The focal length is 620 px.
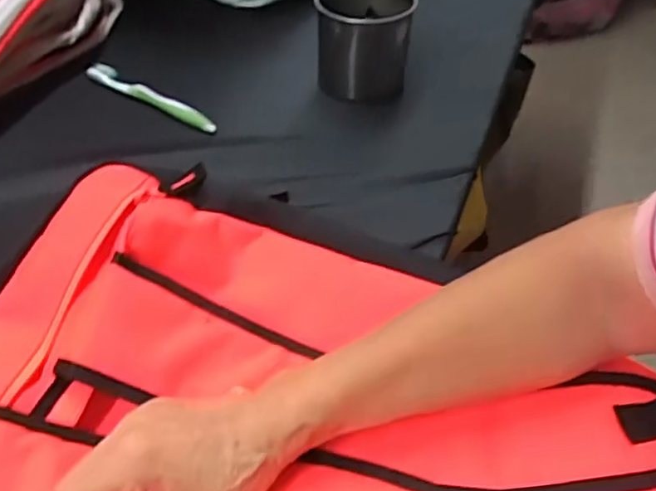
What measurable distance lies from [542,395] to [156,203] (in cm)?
28.8

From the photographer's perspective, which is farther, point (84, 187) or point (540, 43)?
point (540, 43)

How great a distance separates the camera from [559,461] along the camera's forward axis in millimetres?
357

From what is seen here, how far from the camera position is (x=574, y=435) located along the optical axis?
368 mm

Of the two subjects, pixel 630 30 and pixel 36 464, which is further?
pixel 630 30

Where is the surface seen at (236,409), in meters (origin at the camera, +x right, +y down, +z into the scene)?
(-0.049, 0.088, 0.328)

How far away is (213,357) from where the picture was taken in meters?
0.389

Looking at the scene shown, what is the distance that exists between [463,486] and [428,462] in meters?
0.023

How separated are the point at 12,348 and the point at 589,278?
0.354 m

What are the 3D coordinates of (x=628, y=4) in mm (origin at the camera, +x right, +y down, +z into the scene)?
(1112, -894, 2318)

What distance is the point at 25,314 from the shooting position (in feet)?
1.322

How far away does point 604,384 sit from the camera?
38.8 centimetres

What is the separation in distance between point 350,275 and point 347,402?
135mm

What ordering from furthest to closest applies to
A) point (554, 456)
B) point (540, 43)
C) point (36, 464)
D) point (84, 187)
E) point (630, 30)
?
point (630, 30) → point (540, 43) → point (84, 187) → point (554, 456) → point (36, 464)

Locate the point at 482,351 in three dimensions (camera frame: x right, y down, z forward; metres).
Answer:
(0.087, 0.060, 0.350)

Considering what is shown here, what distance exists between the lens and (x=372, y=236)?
0.495m

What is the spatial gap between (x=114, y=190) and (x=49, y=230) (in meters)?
0.052

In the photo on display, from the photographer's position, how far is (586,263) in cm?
34.5

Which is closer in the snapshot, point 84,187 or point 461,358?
point 461,358

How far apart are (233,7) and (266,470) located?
25.72 inches

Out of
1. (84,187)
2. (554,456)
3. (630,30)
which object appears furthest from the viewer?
(630,30)

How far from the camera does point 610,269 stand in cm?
34.0

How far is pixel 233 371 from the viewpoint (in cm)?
39.0
